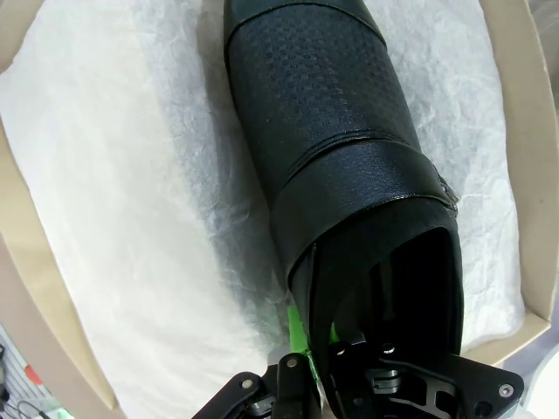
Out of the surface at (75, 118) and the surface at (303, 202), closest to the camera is the surface at (303, 202).
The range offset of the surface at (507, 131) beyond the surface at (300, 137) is 7.1 cm.
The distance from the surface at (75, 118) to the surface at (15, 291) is 25.4 cm.
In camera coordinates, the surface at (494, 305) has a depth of 18.6 cm.
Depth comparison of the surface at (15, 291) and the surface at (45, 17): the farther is the surface at (15, 291).
